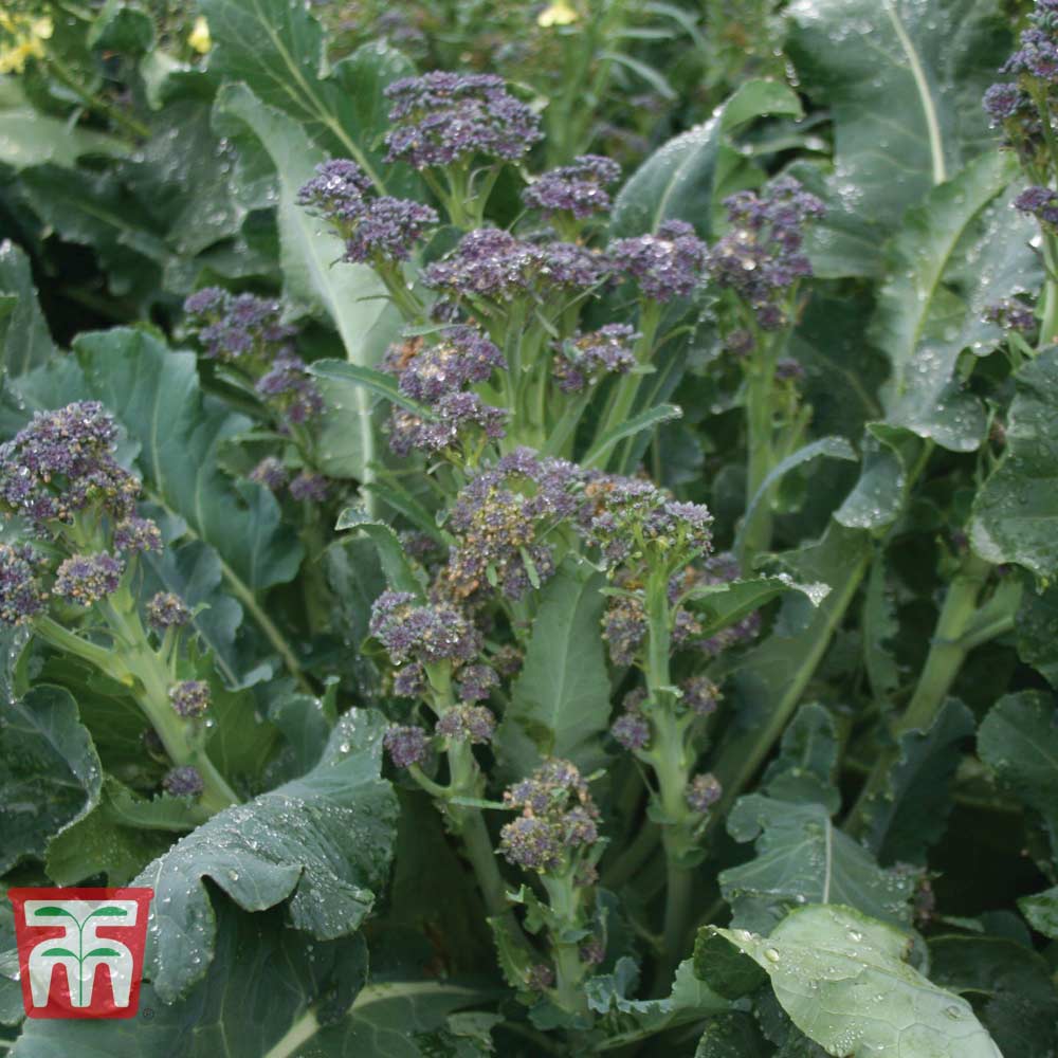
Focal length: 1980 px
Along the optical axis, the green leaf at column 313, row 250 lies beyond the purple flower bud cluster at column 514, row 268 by 16.9 cm.
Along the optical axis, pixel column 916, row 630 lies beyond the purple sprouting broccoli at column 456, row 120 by 15.8 cm.
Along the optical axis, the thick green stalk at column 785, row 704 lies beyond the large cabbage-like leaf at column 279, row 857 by 15.3 cm.
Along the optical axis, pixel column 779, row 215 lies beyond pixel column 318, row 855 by 11.0 cm.
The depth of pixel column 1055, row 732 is 78.2 cm.
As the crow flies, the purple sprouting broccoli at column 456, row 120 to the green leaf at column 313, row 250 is 13.8 cm.
